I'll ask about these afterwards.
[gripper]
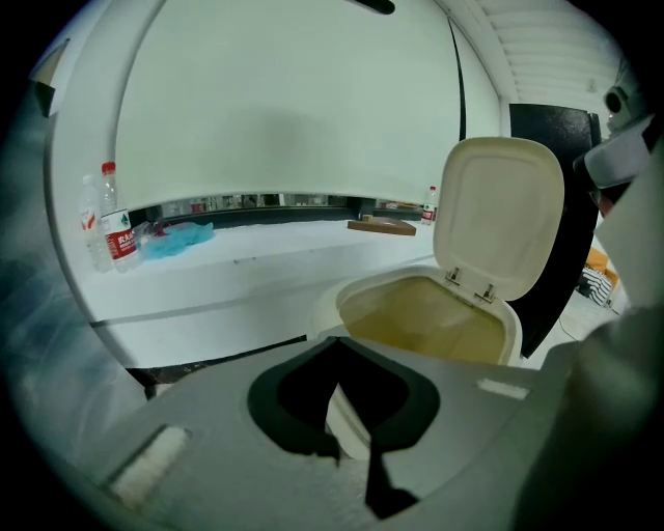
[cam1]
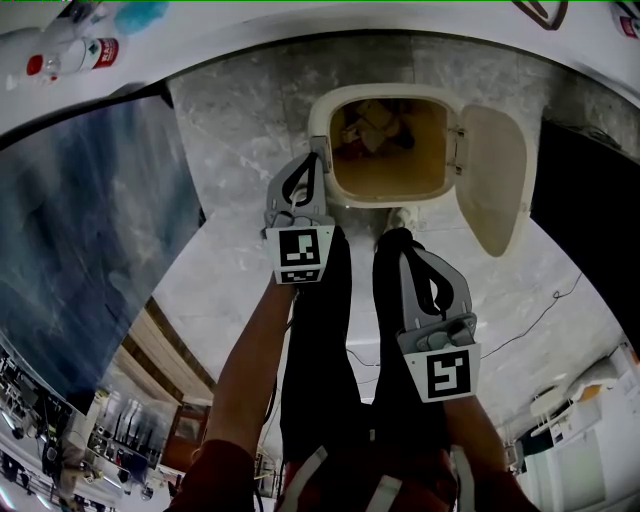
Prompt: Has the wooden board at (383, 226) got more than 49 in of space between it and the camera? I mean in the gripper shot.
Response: No.

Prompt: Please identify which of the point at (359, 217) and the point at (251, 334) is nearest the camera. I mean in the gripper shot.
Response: The point at (251, 334).

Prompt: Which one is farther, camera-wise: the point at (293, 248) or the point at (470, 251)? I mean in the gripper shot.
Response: The point at (293, 248).

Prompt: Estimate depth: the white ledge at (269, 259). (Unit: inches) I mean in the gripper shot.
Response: 12.0 in.

